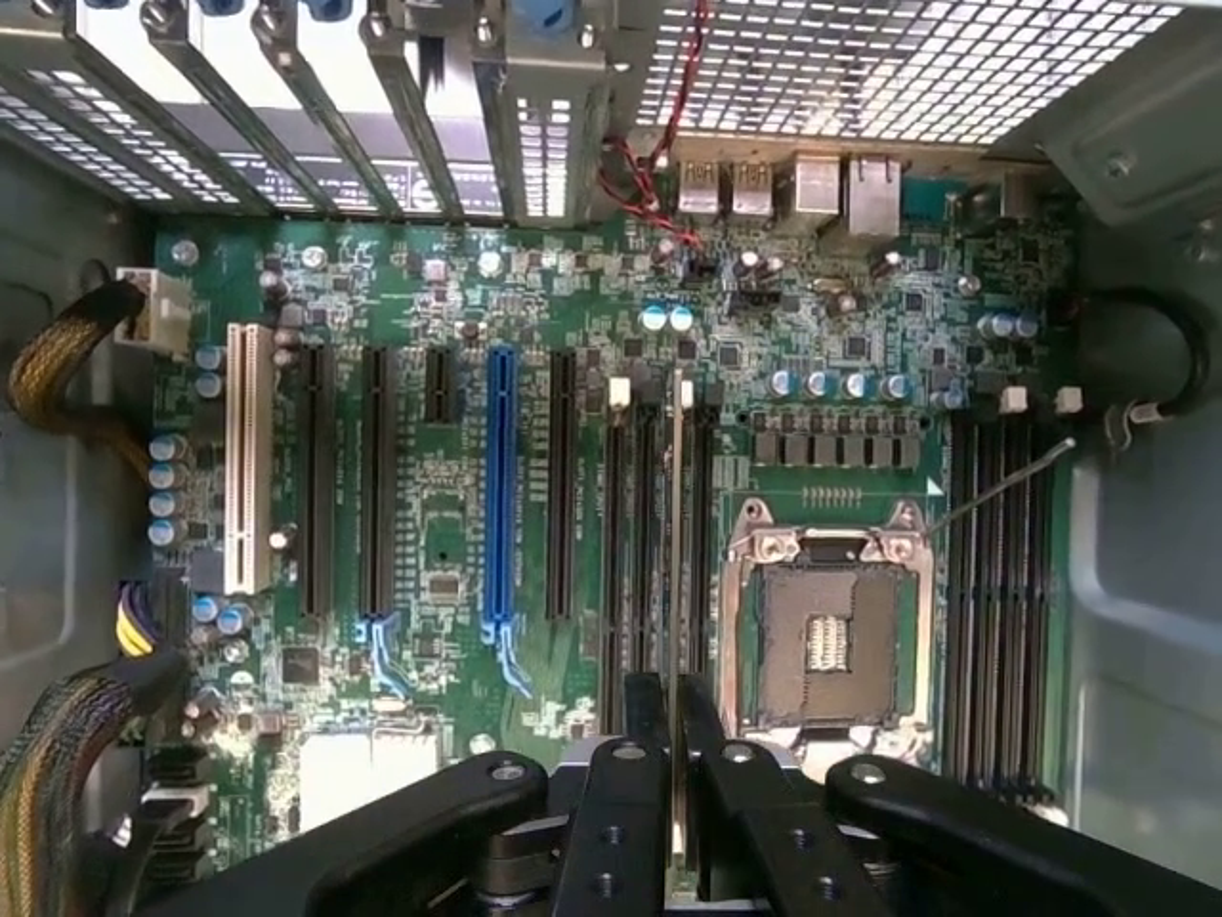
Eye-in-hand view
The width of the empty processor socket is 0.078 m.
